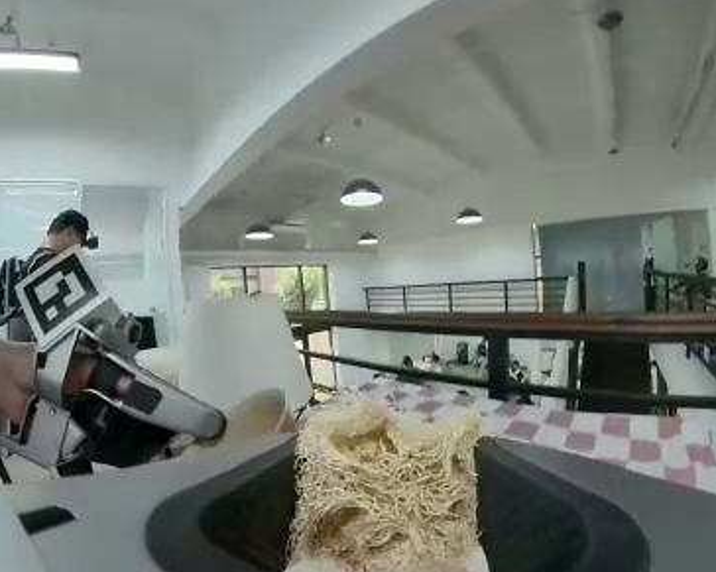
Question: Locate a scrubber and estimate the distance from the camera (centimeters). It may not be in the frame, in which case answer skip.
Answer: x=384, y=492, 7 cm

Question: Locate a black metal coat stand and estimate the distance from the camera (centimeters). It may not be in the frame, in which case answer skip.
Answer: skip

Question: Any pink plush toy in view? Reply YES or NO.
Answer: NO

